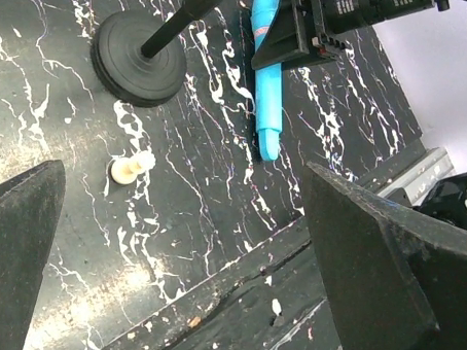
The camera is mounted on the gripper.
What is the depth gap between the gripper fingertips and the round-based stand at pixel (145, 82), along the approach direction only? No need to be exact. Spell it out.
Twenty-two centimetres

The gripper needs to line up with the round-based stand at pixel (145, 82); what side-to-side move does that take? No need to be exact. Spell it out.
Left four centimetres

